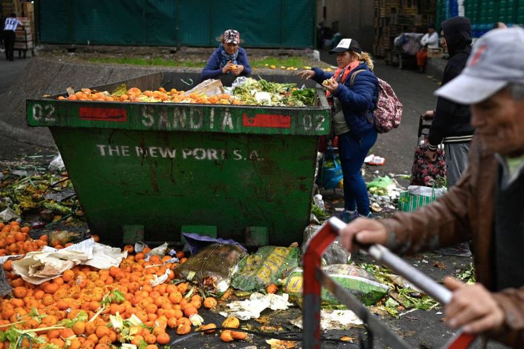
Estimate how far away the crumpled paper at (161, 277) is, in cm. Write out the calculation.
Edge pixels: (150, 283), (170, 273)
Actual size ≈ 18.8 cm
Apparent size = √((170 - 150)² + (283 - 273)²) = 22 px
Focal length ≈ 590 px
Depth = focal length × actual size / apparent size = 590 × 18.8 / 22 = 504.2 cm
